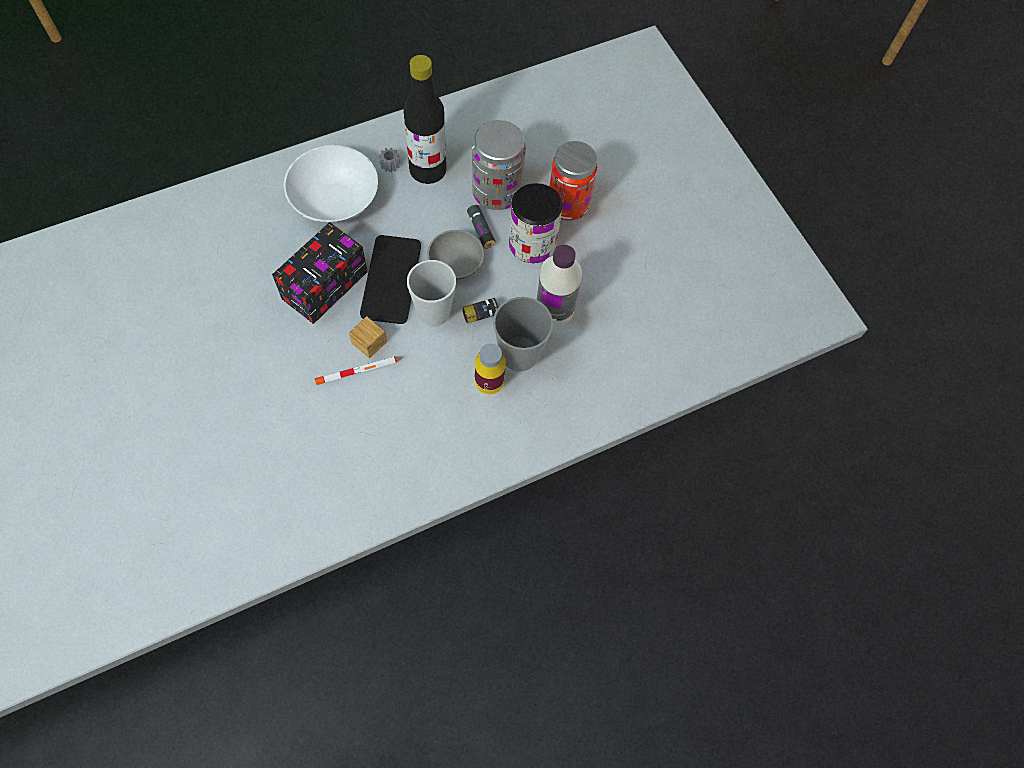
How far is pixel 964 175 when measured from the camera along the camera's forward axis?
2404 mm

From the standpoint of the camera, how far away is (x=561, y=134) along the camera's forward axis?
4.840 ft

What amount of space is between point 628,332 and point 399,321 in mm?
341

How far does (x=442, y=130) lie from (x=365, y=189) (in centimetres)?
16.0

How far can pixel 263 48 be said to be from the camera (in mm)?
2483

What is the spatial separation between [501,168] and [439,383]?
33.0 centimetres

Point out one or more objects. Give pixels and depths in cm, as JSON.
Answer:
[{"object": "bottle", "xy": [560, 284], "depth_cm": 122.6}, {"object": "bowl", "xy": [457, 252], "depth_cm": 136.8}]

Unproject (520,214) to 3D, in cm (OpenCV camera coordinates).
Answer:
(1.2, -24.3, 127.5)

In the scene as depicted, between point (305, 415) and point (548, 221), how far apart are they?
442 millimetres

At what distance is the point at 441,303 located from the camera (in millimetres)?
1244

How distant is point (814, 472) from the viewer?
2036 mm

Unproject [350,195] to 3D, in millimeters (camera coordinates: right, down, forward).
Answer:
(-255, -298, 1403)

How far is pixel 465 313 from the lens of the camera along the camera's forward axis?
1.30m

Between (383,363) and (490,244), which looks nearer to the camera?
(383,363)

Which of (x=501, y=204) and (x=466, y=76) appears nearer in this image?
(x=501, y=204)

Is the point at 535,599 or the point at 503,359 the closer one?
the point at 503,359

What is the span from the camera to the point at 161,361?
1277 millimetres

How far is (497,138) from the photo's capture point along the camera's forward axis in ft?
4.29
